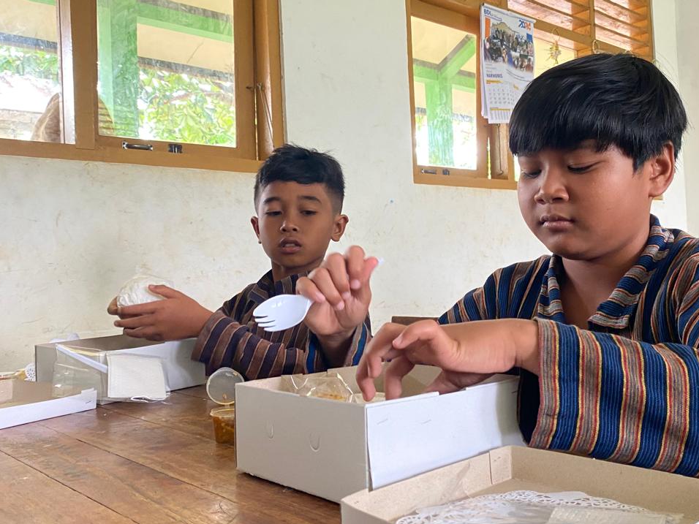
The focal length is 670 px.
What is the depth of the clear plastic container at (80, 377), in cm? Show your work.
Edge pixels: (56, 345), (105, 403)
Real span ≈ 13.1 cm
Span in pixels = √((105 − 56)² + (403 − 345)²) = 76 px
Distance from the camera = focal length × real span ÷ span in pixels = 670 × 13.1 ÷ 76 = 115.5 cm
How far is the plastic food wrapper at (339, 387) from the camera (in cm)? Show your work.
Edge pixels: (281, 383), (384, 396)
Real span ≈ 11.4 cm
Span in pixels = √((384 − 281)² + (396 − 383)²) = 104 px
Distance from the camera = focal length × real span ÷ span in pixels = 670 × 11.4 ÷ 104 = 73.4 cm
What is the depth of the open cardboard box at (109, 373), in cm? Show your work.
Edge pixels: (34, 374), (203, 365)
Real span ≈ 31.5 cm
Span in pixels = √((203 − 34)² + (374 − 365)²) = 169 px
Distance from the camera = focal length × real span ÷ span in pixels = 670 × 31.5 ÷ 169 = 124.9 cm
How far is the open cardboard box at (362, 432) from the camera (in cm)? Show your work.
Edge pixels: (235, 443), (524, 441)
Real span ≈ 24.5 cm
Span in pixels = √((524 − 235)² + (443 − 441)²) = 289 px
Distance from the camera = focal length × real span ÷ span in pixels = 670 × 24.5 ÷ 289 = 56.8 cm
